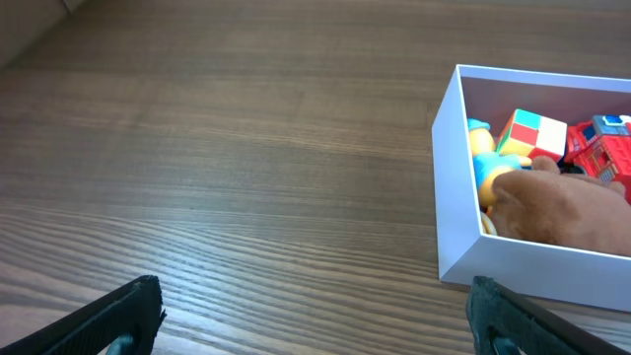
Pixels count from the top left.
Prompt: Is the point at (575, 143) out past 560 millimeters from the camera?
Response: No

Prompt: Is the point at (605, 146) out past 700 millimeters from the camera?
Response: No

Prompt: Is the point at (468, 118) out past 700 millimeters from the camera?
Response: No

Prompt: Is the point at (22, 61) out past 1000 millimeters from the camera?
Response: No

Prompt: Is the point at (333, 119) out past 270 millimeters from the camera?
Response: Yes

Prompt: Is the point at (192, 181) out past 800 millimeters from the camera?
Response: No

